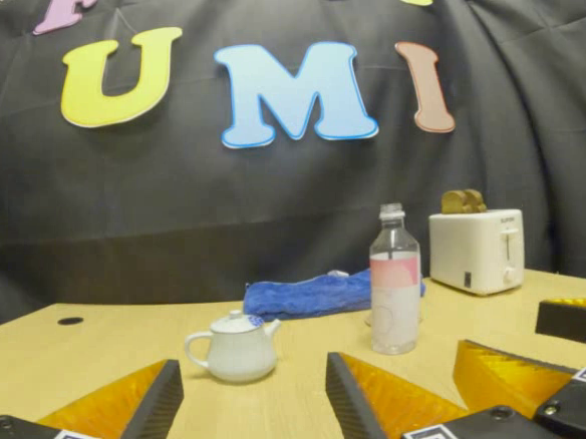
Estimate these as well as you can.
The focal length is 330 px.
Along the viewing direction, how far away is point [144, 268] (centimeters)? 67.0 cm
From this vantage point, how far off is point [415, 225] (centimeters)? 77.8 cm
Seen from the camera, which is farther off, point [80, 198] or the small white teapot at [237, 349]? Point [80, 198]
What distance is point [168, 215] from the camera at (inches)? 26.8 in
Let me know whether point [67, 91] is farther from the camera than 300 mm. Yes
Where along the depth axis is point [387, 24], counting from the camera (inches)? 31.7 in
